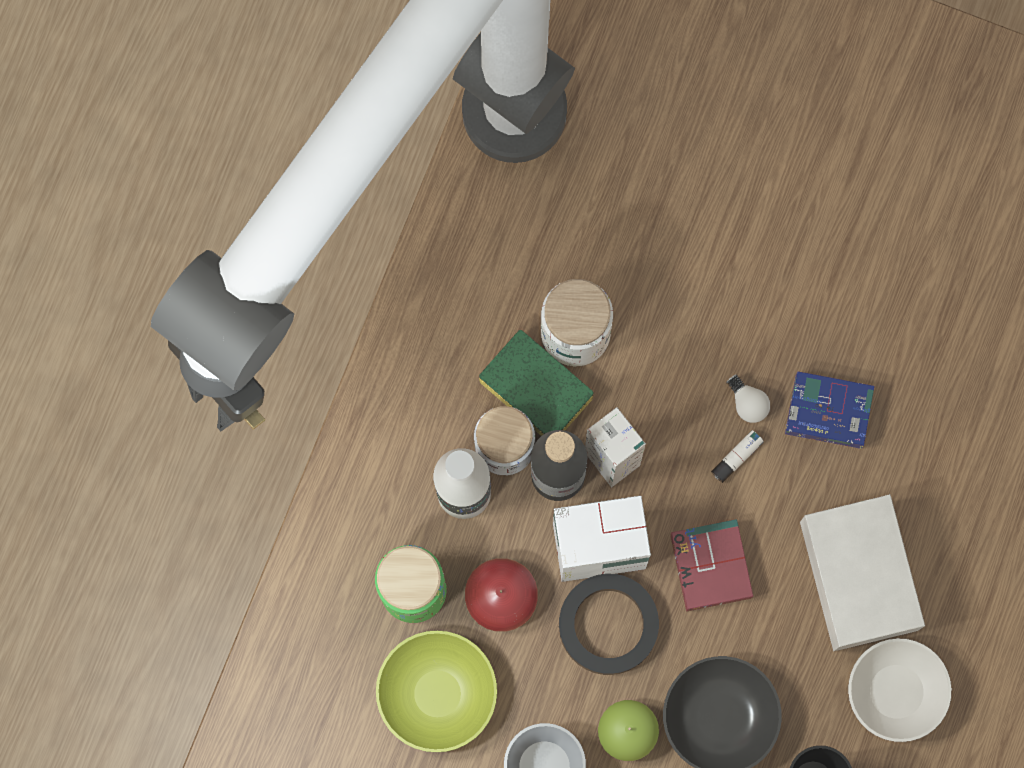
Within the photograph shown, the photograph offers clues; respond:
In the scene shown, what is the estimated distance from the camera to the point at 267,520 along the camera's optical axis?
4303 millimetres

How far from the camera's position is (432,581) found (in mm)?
3425

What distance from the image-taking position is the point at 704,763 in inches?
138.55

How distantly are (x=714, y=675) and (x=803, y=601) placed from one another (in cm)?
13.0

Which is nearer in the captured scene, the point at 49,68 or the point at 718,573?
the point at 718,573

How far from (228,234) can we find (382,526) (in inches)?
35.04

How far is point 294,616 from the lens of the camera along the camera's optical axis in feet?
11.713

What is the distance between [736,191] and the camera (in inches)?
143.37

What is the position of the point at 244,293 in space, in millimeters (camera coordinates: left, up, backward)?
(243, 82, -2944)

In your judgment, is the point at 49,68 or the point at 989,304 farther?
the point at 49,68

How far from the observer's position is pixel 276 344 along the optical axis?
3.006m

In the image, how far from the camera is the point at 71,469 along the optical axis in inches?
169.90

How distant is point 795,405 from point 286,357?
98.2 cm

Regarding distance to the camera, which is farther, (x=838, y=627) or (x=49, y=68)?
(x=49, y=68)

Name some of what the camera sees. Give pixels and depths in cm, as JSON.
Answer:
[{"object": "bowl", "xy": [722, 714], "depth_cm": 354.7}, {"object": "battery", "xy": [737, 456], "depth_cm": 357.7}]

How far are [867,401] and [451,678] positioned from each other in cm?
55.0

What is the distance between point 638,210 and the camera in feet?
11.938

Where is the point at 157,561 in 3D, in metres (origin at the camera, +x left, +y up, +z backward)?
(0.470, -0.235, -4.296)
